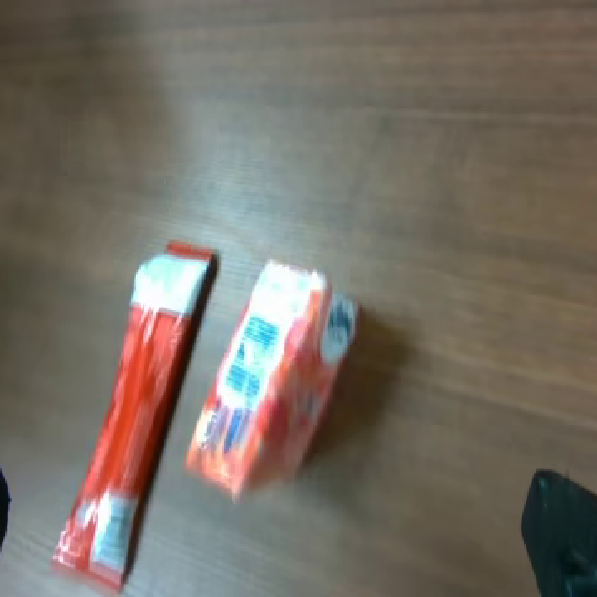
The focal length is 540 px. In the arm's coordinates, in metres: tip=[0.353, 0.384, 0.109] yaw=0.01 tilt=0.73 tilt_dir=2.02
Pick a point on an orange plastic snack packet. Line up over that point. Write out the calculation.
Orange plastic snack packet: pixel (264, 407)
Going straight down, the gripper lands at: (378, 454)
Offset right in the picture ≈ -0.025 m
Offset up in the picture ≈ 0.016 m
Picture right, in the arm's axes = (cos(yaw), sin(yaw)) = (cos(0.01), sin(0.01)) = (1.000, 0.010)
Picture up, in the arm's axes = (-sin(yaw), cos(yaw)) = (-0.010, 1.000)
Move = offset right × picture right + offset up × picture up = -0.025 × (1.000, 0.010) + 0.016 × (-0.010, 1.000) = (-0.025, 0.016) m
New position = tip + move = (0.353, 0.384) + (-0.025, 0.016) = (0.328, 0.400) m
Length of the move = √((-0.025)² + 0.016²) = 0.030 m
Already lined up (within 0.02 m)? 0.030 ≥ 0.02, so no
